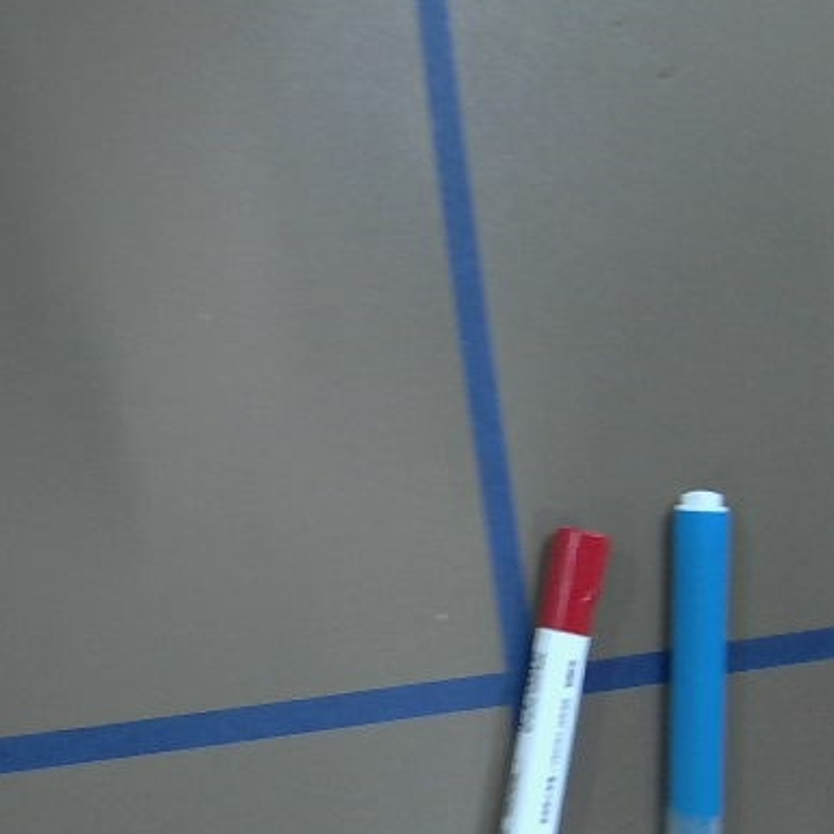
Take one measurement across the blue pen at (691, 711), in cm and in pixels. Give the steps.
Physical size ≈ 1.6 cm
Opposite edges: (670, 711), (724, 713)
Apparent size = √((724 − 670)² + (713 − 711)²) = 54 px
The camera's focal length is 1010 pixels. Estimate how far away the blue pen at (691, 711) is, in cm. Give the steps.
Depth = focal length × physical size ÷ apparent size = 1010 × 1.6 ÷ 54 = 29.9 cm
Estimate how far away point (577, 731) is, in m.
0.309
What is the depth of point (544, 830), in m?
0.292
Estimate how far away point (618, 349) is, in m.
0.315
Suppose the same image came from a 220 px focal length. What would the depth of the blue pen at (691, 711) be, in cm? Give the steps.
Depth = focal length × physical size ÷ apparent size = 220 × 1.6 ÷ 54 = 6.5 cm
